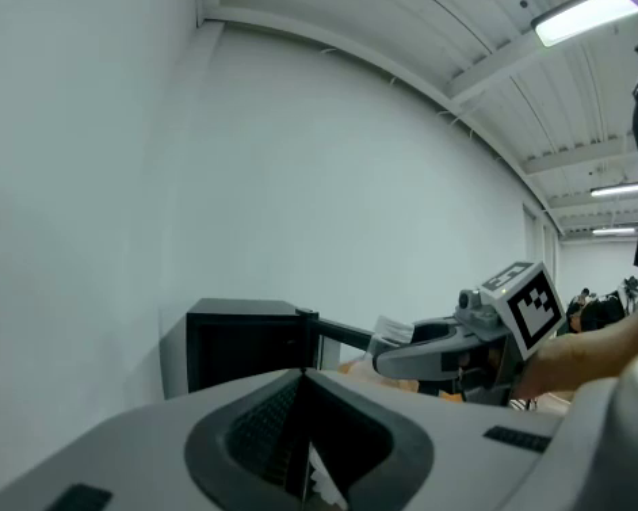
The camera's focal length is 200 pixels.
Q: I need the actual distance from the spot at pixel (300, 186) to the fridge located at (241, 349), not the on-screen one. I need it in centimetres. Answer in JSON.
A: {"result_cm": 79.8}
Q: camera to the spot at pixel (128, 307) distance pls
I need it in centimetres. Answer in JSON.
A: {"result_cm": 59.7}
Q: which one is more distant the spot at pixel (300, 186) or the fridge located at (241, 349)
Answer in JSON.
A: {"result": "spot at pixel (300, 186)"}
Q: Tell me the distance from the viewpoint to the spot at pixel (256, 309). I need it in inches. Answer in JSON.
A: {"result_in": 25.4}
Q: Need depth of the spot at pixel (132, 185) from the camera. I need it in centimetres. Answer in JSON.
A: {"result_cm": 60.0}
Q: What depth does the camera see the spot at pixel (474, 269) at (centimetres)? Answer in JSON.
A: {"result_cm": 162.1}
